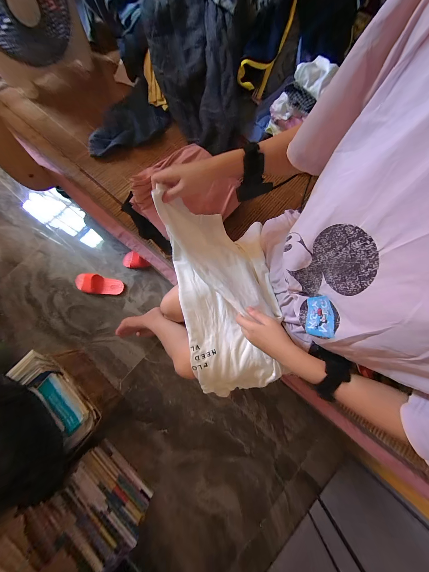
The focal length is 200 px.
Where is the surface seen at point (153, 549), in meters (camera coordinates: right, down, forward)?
(-0.251, 1.078, 0.806)

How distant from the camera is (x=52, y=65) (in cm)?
71.9

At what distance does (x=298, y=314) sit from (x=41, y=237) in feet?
4.426

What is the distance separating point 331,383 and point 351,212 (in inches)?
10.24

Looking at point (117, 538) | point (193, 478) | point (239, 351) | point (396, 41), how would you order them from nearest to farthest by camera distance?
point (396, 41), point (239, 351), point (117, 538), point (193, 478)

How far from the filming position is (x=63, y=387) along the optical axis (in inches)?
28.74

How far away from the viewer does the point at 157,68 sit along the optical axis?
63.9 centimetres

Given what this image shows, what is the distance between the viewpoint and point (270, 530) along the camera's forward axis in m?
0.744

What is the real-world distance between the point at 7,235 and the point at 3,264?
0.157 metres

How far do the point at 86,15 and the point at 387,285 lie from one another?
4.065ft

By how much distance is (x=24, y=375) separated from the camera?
2.293ft

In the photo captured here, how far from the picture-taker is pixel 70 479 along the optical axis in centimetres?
66.9

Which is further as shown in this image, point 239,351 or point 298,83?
point 298,83

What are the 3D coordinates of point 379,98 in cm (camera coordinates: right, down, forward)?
(15.4, -17.5, 18.5)

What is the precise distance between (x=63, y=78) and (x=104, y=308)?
91.5 cm

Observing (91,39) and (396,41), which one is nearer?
(396,41)

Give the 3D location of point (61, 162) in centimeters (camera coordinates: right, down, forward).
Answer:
(-52.7, -42.5, 68.1)

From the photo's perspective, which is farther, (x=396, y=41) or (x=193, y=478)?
(x=193, y=478)

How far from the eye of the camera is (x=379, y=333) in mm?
203

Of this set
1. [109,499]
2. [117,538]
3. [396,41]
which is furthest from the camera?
[109,499]

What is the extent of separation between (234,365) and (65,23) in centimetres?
122.2

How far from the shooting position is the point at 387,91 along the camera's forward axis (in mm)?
177

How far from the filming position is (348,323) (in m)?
0.239
